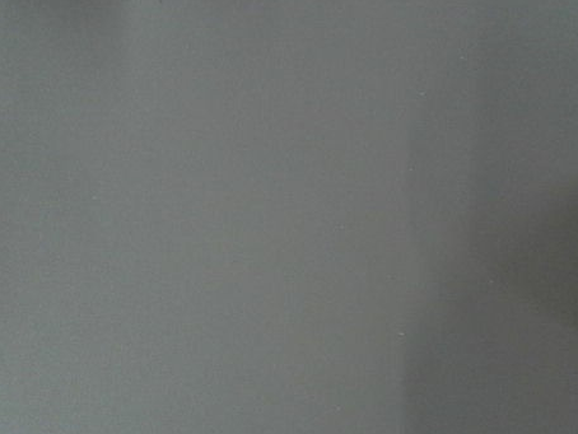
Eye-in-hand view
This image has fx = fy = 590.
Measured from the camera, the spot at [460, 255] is 331 millimeters away.
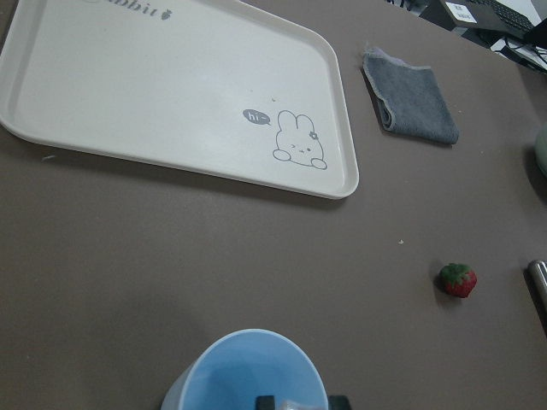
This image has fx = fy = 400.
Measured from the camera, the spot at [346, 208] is 382 millimeters away.
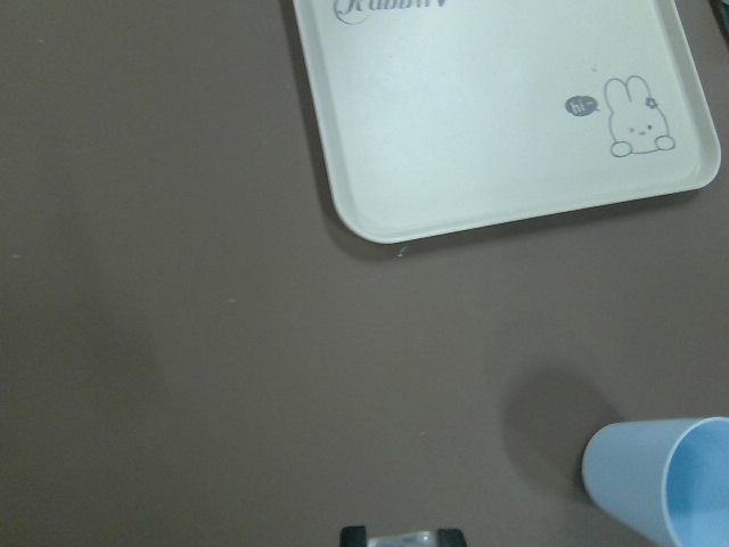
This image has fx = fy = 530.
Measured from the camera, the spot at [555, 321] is 360 millimeters away.
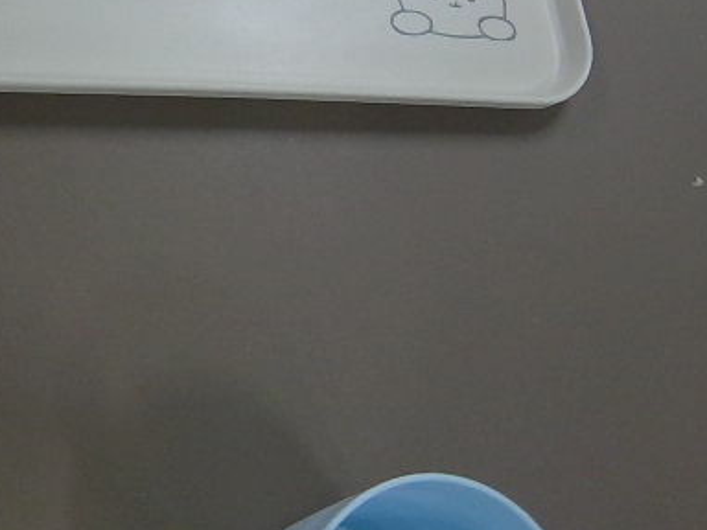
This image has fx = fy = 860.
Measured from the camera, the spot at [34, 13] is 292 millimeters away.
